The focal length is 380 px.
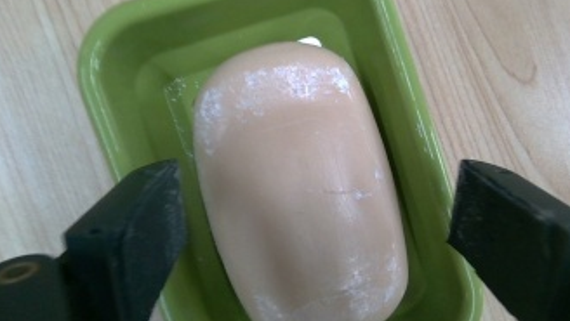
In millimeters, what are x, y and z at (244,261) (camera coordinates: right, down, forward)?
(-10, 24, 91)

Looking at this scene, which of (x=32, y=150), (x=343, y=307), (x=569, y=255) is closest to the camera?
(x=569, y=255)

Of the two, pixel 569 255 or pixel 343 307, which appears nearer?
pixel 569 255

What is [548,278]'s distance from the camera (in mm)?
67

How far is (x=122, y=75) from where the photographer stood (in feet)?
0.373

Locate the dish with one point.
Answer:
(112, 59)

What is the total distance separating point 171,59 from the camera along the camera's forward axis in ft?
0.419

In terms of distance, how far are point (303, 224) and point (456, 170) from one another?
0.290 feet

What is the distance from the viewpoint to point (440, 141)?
0.147 meters

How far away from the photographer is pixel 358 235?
0.088 m

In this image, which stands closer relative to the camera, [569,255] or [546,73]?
[569,255]

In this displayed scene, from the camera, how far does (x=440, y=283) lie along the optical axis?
0.394 feet

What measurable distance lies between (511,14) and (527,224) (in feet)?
0.379

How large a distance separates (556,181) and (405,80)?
9.1 cm

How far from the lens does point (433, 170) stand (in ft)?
0.372

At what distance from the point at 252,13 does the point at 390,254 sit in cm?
8.5

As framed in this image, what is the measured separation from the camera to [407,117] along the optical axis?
113 mm

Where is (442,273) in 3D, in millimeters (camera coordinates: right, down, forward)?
(51, 37, 119)
